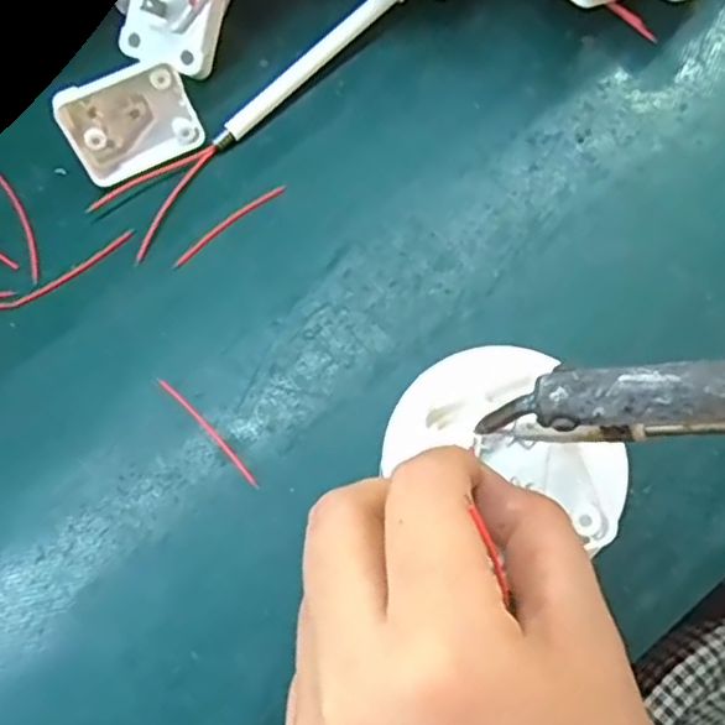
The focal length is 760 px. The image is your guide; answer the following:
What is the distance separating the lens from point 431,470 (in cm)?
16.1

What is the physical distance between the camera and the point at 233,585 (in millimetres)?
264

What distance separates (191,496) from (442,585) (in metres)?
0.16

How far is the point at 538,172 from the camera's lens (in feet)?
1.01

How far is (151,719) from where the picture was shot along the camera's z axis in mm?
254

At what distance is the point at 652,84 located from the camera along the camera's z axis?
318 mm

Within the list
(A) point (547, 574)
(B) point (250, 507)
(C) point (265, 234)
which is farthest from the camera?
(C) point (265, 234)

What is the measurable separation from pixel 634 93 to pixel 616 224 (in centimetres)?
6.1

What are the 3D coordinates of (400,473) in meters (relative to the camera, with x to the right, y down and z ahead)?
(0.008, 0.024, 0.164)

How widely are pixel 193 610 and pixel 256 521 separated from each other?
0.04m

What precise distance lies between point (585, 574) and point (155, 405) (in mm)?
172

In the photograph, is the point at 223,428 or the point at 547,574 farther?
the point at 223,428

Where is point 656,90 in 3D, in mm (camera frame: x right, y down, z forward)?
(122, -113, 317)

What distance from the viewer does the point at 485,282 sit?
11.63 inches

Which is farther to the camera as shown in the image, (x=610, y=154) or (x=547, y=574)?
(x=610, y=154)

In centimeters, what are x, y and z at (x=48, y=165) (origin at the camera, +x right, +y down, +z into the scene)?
(-12.8, -8.1, 31.1)

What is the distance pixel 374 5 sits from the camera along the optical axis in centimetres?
31.9

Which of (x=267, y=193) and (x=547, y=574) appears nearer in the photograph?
(x=547, y=574)

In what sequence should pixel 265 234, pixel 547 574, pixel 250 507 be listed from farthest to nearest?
pixel 265 234 > pixel 250 507 > pixel 547 574

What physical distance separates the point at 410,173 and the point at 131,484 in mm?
163

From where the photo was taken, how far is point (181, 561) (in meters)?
0.27

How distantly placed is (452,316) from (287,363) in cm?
6.5

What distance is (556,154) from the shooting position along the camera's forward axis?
1.016 ft
